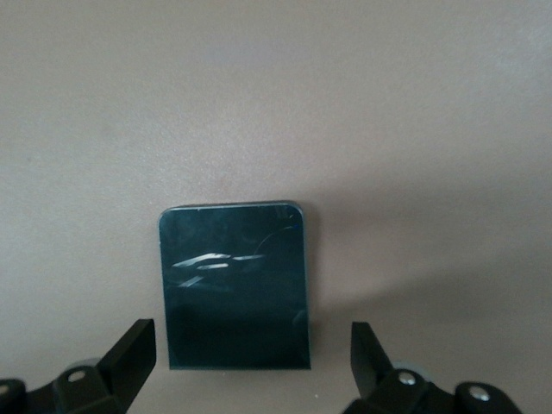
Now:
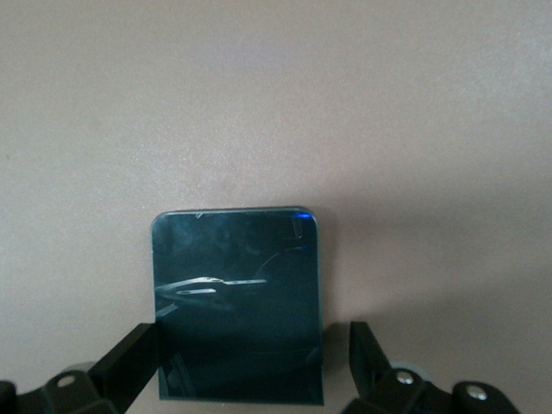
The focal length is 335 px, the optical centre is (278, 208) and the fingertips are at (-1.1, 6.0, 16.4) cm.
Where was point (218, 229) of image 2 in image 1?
[217, 222]
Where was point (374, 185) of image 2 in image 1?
[354, 181]
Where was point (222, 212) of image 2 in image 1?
[220, 207]
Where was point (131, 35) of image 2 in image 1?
[136, 49]
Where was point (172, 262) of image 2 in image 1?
[177, 251]
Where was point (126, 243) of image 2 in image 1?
[136, 235]
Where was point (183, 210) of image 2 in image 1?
[186, 206]
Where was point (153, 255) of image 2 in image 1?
[161, 246]
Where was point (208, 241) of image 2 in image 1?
[209, 232]
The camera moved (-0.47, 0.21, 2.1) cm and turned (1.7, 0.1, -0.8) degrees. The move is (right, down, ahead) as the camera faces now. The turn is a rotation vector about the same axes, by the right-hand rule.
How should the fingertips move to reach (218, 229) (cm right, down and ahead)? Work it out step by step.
In image 1: (217, 222)
Lens distortion: small
Without the rotation = (217, 222) rotated by (-1.7, -0.1, 0.8) degrees = (216, 231)
Parallax in x = 216 - 218 = -2 px, too small to triangulate
Estimated depth: about 14.5 cm
Right of the camera = (x - centre x) * depth / focal length = (218 - 278) * 14.5 / 335 = -2.6 cm
Down from the camera = (y - centre y) * depth / focal length = (229 - 208) * 14.5 / 335 = 0.9 cm
From the fingertips = (right, down, depth) - fingertips = (-2.6, 0.9, 14.5) - (-1.1, 6.0, 16.4) = (-1.5, -5.1, -1.9) cm
If I closed now, would that point be between the fingertips? no
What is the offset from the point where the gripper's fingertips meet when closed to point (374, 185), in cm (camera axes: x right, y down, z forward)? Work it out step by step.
In image 1: (354, 181)
Lens distortion: small
Without the rotation = (354, 181) rotated by (-1.7, -0.1, 0.8) degrees = (354, 192)
Parallax in x = 354 - 374 = -20 px
Pixels from centre = 354 - 278 = 76 px
Depth = (focal length * move right - pixels from centre * move ahead) / parallax = (335 * (-0.47) - 76 * 2.1) / (-20) = (-157.45 - 159.6) / (-20) = -317.05 / (-20) = 15.9 cm
Right of the camera = (x - centre x) * depth / focal length = (374 - 278) * 15.9 / 335 = 4.6 cm
Down from the camera = (y - centre y) * depth / focal length = (185 - 208) * 15.9 / 335 = -1.1 cm
From the fingertips = (right, down, depth) - fingertips = (4.6, -1.1, 15.9) - (-1.1, 6.0, 16.4) = (5.7, -7.1, -0.5) cm
If I closed now, would that point be between the fingertips? no
